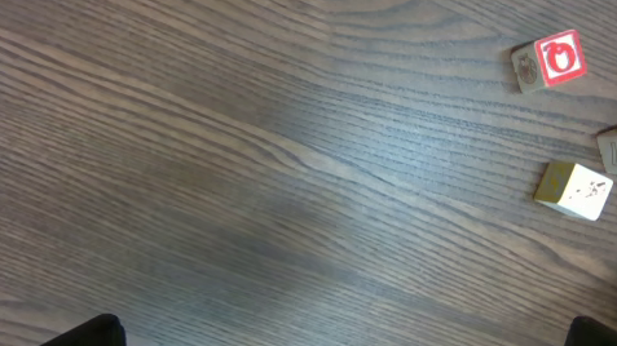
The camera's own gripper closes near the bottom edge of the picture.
- Along the gripper's forward direction, how far do the fingertips have left to the whitish block seen at x=573, y=190?
a) 17 centimeters
b) 37 centimeters
- a
- How much do the fingers need to go left or right to get in line with the whitish block seen at x=573, y=190?
a) 15 centimeters to the left
b) 15 centimeters to the right
- b
